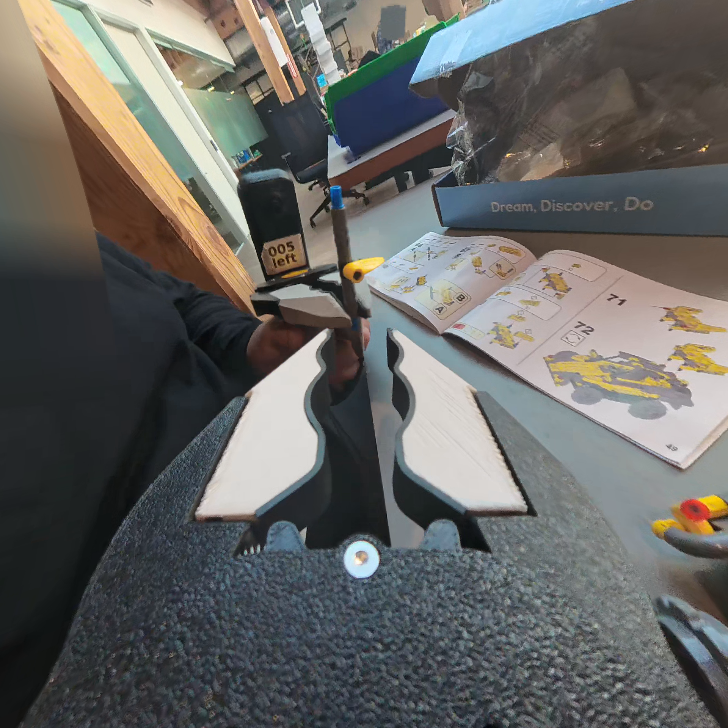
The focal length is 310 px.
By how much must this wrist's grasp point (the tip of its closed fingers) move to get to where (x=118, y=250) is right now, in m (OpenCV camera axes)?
(-0.255, -0.104, 0.164)

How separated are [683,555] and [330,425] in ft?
0.716

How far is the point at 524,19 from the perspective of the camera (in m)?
0.247

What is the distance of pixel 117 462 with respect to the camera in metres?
0.186

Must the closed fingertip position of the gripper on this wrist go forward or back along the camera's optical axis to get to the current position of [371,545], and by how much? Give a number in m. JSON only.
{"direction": "back", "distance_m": 0.096}

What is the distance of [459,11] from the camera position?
1097 mm

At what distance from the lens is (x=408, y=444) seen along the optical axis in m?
0.078

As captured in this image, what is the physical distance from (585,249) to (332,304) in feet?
0.885

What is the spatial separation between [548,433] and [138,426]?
0.878 ft

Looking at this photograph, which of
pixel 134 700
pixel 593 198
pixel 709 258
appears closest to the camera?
pixel 134 700

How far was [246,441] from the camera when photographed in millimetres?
79

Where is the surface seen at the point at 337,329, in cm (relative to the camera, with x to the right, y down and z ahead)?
(-2.0, -2.6, 23.5)

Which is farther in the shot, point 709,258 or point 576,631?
point 709,258

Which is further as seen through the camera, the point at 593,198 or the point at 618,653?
the point at 593,198

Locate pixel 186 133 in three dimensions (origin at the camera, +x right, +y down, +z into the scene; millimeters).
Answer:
(-2265, -2948, 3903)

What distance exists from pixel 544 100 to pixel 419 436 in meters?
0.406

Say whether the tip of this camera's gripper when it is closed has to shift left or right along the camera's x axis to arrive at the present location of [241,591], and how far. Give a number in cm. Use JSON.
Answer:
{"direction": "left", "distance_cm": 1.9}

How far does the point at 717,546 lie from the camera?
10.9cm

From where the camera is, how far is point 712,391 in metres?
0.168

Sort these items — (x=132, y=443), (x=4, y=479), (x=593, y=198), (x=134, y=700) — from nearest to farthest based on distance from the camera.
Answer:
(x=134, y=700), (x=4, y=479), (x=132, y=443), (x=593, y=198)

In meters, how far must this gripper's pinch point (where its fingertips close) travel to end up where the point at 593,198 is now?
0.283

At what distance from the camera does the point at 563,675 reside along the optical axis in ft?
0.131

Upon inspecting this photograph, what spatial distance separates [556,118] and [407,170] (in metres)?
0.385

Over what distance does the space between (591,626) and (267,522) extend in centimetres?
5.6

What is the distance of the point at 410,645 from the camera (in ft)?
0.139

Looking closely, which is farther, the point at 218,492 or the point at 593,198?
the point at 593,198

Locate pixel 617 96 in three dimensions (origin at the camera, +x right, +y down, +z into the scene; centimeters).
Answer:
(24.5, -25.7, 29.4)
